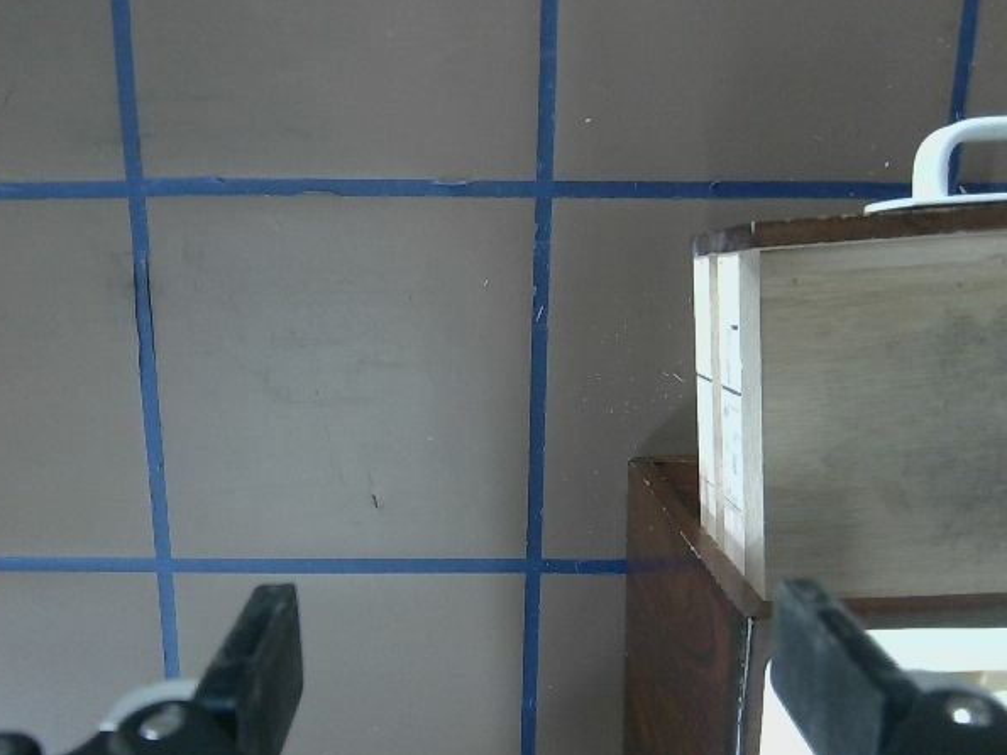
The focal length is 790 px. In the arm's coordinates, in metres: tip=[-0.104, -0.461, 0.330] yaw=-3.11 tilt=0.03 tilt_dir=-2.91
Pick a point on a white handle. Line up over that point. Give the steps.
White handle: pixel (979, 129)
Where the gripper would land: (495, 352)
Error right in the image: about 0.191 m
Error up in the image: about 0.109 m
Image right, in the arm's axes = (cos(yaw), sin(yaw)) = (cos(-3.11), sin(-3.11)) = (-1.000, -0.032)
Image up, in the arm's axes = (-sin(yaw), cos(yaw)) = (0.032, -1.000)
Move = error right * image right + error up * image up = 0.191 * (-1.000, -0.032) + 0.109 * (0.032, -1.000) = (-0.188, -0.115) m
Goal = tip + move = (-0.104, -0.461) + (-0.188, -0.115) = (-0.292, -0.576) m
Length of the move = sqrt((-0.188)^2 + (-0.115)^2) = 0.220 m
Already lined up (within 0.02 m)? 0.220 >= 0.02, so no
